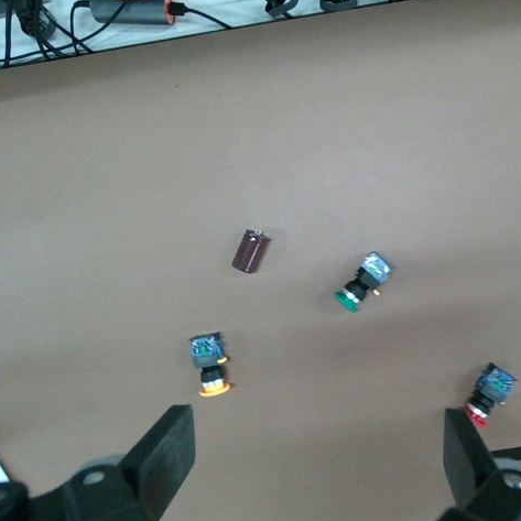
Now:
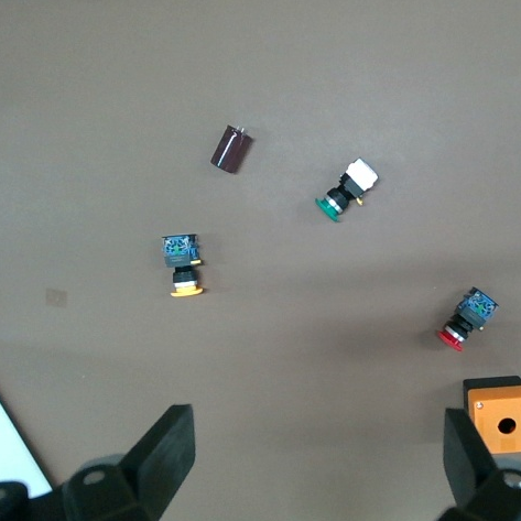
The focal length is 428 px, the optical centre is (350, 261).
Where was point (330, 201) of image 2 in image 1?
[348, 294]
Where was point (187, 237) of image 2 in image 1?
[213, 337]
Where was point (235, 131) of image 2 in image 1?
[253, 235]
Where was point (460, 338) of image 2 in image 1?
[483, 415]
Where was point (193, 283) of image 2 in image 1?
[220, 381]
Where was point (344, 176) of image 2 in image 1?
[360, 270]
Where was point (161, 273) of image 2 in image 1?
[189, 374]
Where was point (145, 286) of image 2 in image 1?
[173, 386]
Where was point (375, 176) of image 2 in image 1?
[389, 268]
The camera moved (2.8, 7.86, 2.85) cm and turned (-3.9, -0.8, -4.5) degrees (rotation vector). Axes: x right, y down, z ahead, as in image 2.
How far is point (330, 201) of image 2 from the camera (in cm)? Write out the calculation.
In image 1: (348, 294)
Lens distortion: small
Without the rotation = (348, 294) rotated by (3.9, 0.8, 4.5) degrees = (353, 265)
Disparity in y = 265 − 201 = 64 px
Pixels from centre = 265 − 261 = 4 px
Depth = (focal length × move down − pixels from centre × move ahead) / disparity = (428 × 7.86 − 4 × 2.85) / 64 = (3364.08 − 11.4) / 64 = 3352.68 / 64 = 52.4 cm
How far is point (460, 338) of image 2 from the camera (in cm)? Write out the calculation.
In image 1: (483, 415)
Lens distortion: small
Without the rotation = (483, 415) rotated by (3.9, 0.8, 4.5) degrees = (475, 393)
Disparity in y = 393 − 338 = 55 px
Pixels from centre = 393 − 261 = 132 px
Depth = (focal length × move down − pixels from centre × move ahead) / disparity = (428 × 7.86 − 132 × 2.85) / 55 = (3364.08 − 376.2) / 55 = 2987.88 / 55 = 54.3 cm
